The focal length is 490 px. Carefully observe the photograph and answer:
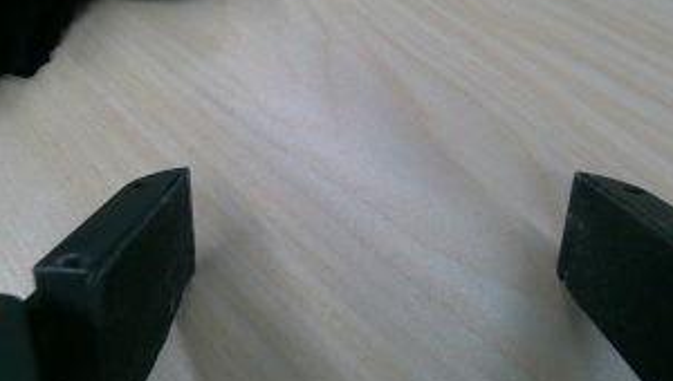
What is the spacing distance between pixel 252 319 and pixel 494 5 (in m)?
0.110

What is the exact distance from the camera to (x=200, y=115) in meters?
0.122

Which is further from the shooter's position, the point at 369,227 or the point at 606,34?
the point at 606,34

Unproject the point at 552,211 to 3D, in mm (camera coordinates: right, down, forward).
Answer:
(49, 5, 112)

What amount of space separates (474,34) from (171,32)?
0.085 m

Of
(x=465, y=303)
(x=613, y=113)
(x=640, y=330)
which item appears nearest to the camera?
(x=640, y=330)

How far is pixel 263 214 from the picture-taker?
11.1 centimetres

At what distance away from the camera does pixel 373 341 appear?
0.099 metres

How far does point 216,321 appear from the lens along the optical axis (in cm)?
10.1

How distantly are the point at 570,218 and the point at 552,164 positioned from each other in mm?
32

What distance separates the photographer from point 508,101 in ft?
0.412

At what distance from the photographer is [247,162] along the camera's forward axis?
0.117 metres

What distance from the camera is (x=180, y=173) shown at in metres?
0.083

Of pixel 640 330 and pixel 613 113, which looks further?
pixel 613 113

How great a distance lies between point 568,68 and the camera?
0.131 metres

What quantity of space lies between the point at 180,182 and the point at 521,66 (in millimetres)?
96

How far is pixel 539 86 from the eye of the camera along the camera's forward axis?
0.128m

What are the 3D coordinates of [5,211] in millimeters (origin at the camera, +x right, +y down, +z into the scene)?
(-76, 5, 110)

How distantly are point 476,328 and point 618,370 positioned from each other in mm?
28

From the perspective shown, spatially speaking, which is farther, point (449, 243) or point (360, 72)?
point (360, 72)

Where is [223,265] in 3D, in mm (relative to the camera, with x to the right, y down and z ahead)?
(-24, 16, 106)

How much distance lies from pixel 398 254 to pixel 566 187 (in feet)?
0.144

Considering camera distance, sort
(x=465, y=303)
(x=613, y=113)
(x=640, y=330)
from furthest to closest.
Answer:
(x=613, y=113)
(x=465, y=303)
(x=640, y=330)
